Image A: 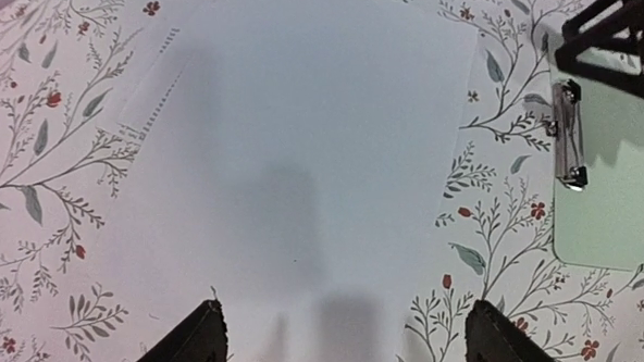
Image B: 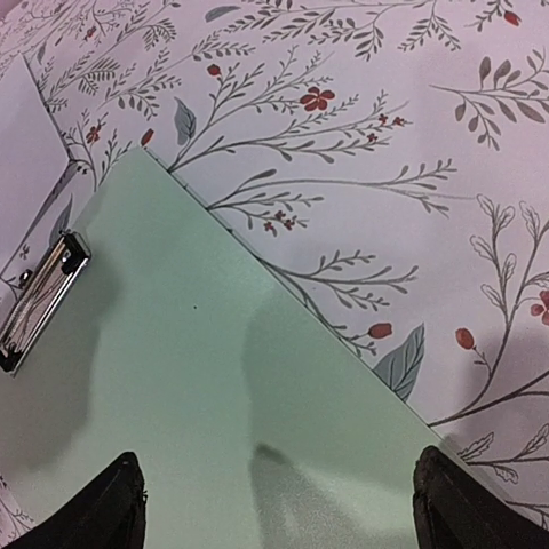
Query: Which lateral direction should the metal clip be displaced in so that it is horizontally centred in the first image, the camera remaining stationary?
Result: Left
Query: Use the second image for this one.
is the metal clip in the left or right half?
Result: Left
